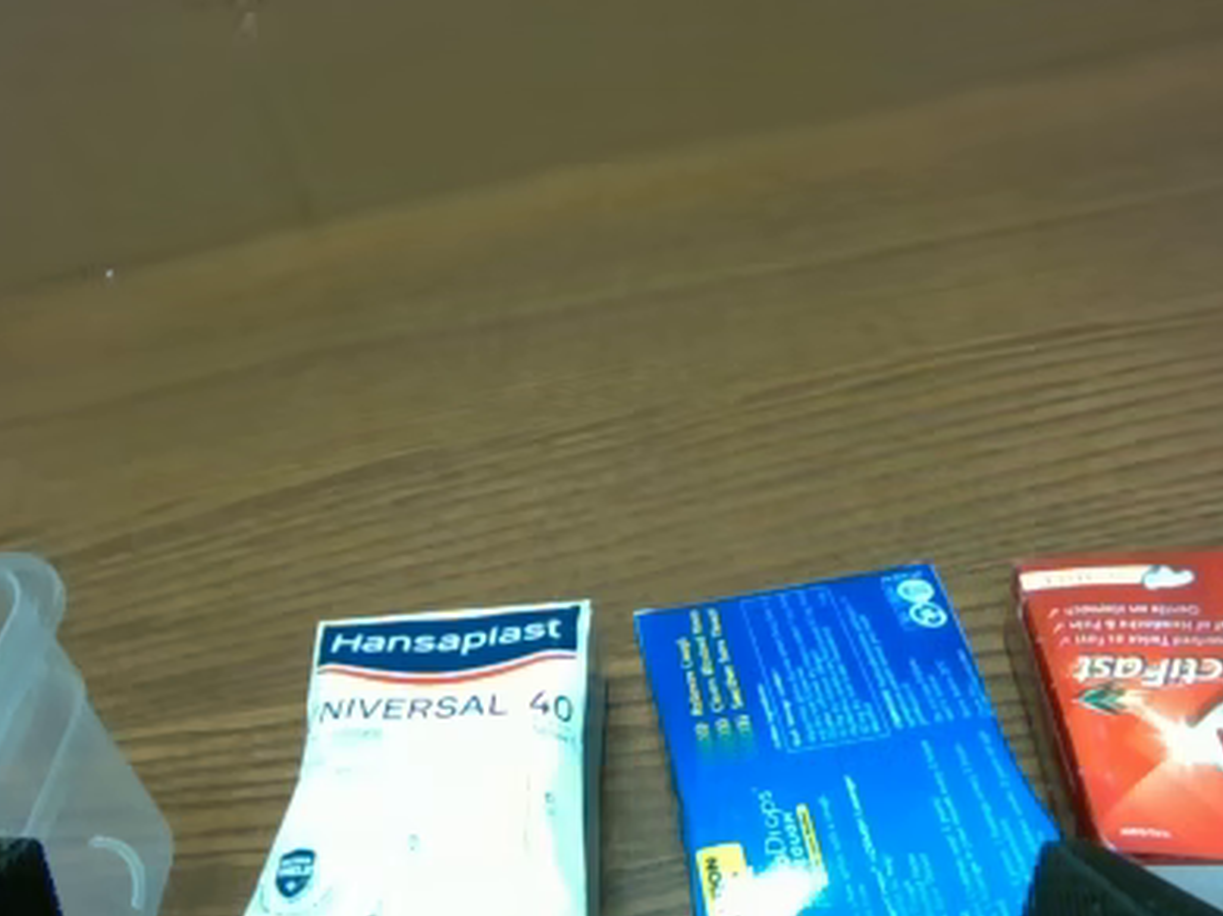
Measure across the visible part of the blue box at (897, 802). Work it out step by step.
Real size ≈ 7.3 cm
Opposite edges: (686, 842), (1025, 779)
Size in the image = √((1025 - 686)² + (842 - 779)²) = 345 px
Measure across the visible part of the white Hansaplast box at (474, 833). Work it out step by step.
Real size ≈ 7.3 cm
Opposite edges: (276, 835), (595, 832)
Size in the image = √((595 - 276)² + (835 - 832)²) = 319 px
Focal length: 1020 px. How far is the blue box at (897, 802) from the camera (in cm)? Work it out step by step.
Distance = focal length × real size / size in the image = 1020 × 7.3 / 345 = 21.6 cm
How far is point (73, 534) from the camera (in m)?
0.41
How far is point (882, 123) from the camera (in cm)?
55.0
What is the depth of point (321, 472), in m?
0.41
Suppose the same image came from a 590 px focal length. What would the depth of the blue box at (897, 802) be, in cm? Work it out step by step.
Distance = focal length × real size / size in the image = 590 × 7.3 / 345 = 12.5 cm
